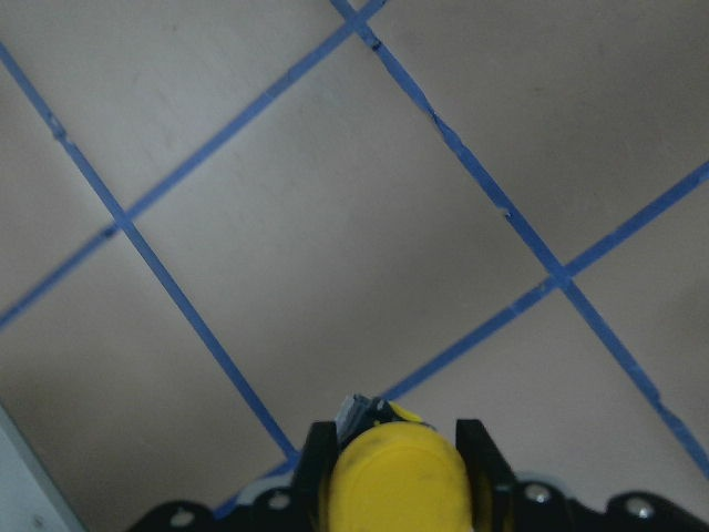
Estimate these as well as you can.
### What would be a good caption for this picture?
A gripper holds a rounded yellow object over a pale surface crossed by a grid of lines.

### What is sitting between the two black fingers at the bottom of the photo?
A smooth, rounded yellow object is between the two black fingers.

### how far between the surface at (x=299, y=213) and the point at (x=392, y=484)
about 285 millimeters

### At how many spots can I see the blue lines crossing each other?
The blue lines cross at four visible spots.

